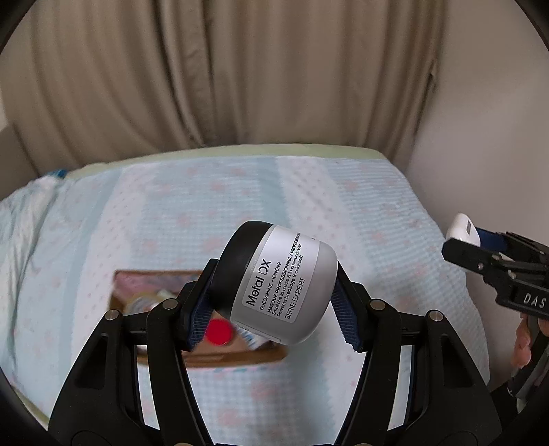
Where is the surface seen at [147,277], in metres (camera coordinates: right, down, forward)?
(-0.235, 0.122, 0.333)

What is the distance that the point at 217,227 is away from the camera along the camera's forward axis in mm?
525

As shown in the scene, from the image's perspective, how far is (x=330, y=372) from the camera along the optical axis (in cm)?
30.6

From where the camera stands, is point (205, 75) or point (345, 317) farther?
point (205, 75)

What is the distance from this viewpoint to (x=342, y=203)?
2.017 feet

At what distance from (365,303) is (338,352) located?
362mm

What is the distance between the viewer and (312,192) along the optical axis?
2.095 feet

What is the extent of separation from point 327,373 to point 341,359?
4.1 centimetres

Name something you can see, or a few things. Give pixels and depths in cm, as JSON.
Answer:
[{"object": "black lid", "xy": [241, 267], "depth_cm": 8.6}, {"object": "shallow cardboard box", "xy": [240, 359], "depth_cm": 31.0}, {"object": "beige curtain", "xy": [223, 69], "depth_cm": 57.4}]

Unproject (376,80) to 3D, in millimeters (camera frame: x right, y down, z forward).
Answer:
(377, -481, 591)

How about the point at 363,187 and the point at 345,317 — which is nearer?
the point at 345,317

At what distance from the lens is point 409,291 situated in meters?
0.423

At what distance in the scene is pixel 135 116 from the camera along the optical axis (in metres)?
0.609

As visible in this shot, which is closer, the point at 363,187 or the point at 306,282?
the point at 306,282

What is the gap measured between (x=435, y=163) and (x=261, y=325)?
92.7cm

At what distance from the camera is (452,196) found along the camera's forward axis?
1.941 feet

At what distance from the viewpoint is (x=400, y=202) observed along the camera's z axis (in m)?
0.649

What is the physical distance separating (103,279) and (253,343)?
15.53 inches
